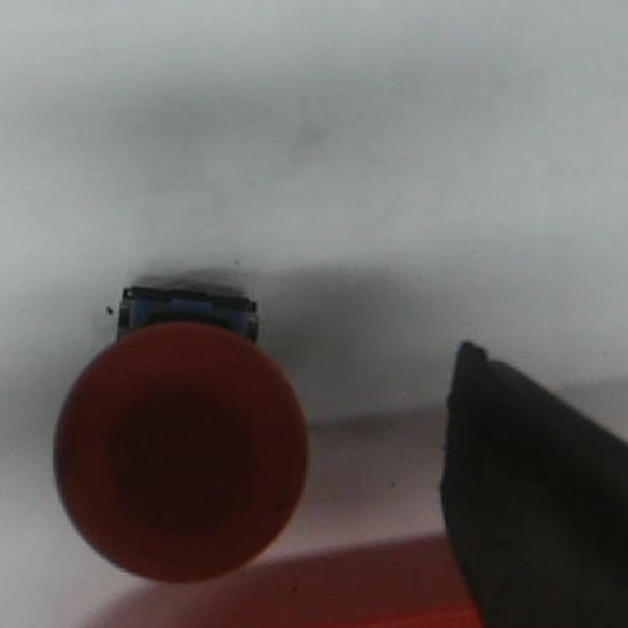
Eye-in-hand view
Can I get the width of the dark red cap?
Answer: 3.9 cm
